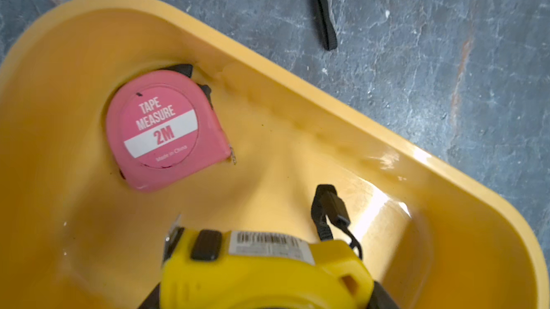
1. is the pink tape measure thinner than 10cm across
Yes.
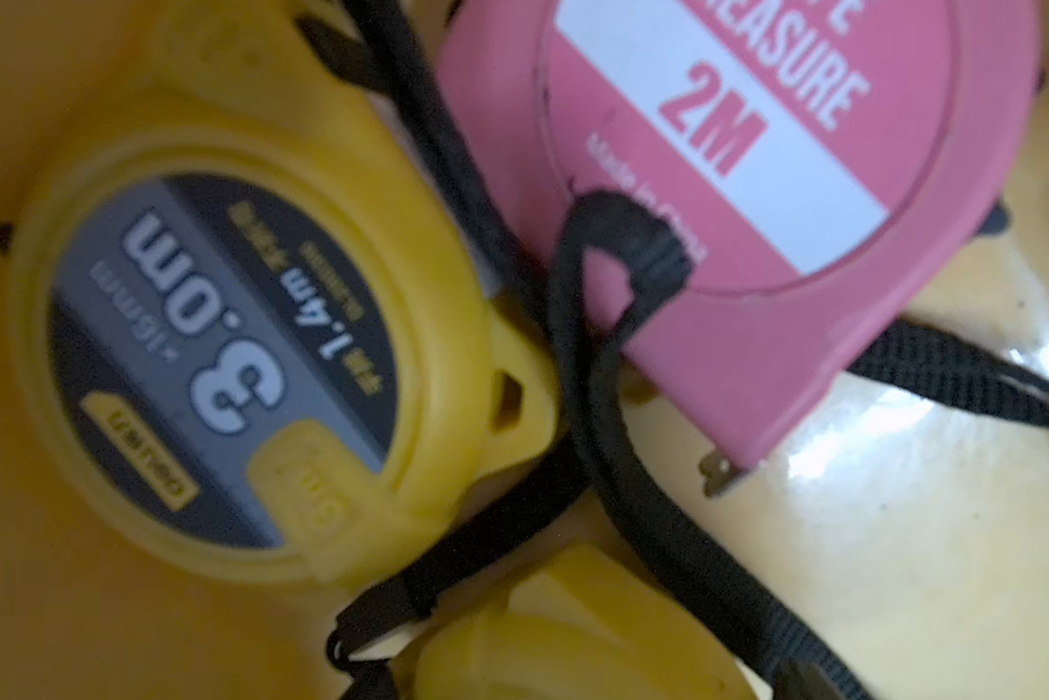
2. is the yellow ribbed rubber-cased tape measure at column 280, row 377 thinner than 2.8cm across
No.
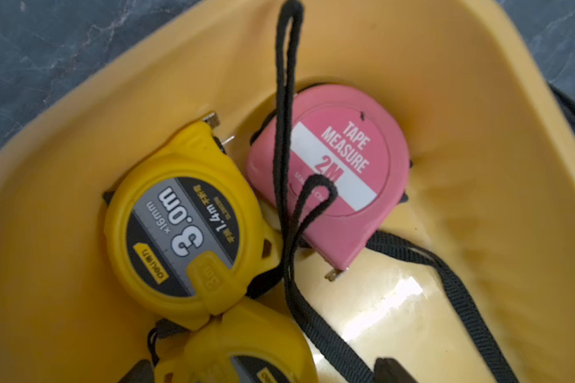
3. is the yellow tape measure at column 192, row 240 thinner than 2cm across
No.
